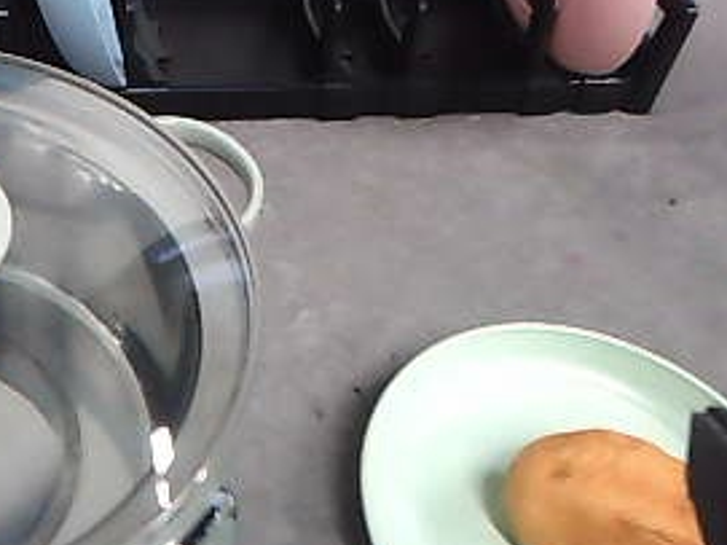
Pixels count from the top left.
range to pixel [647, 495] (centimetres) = 51
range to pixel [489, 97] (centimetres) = 73
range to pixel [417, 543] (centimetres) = 53
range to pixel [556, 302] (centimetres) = 65
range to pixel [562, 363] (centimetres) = 60
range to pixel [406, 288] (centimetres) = 63
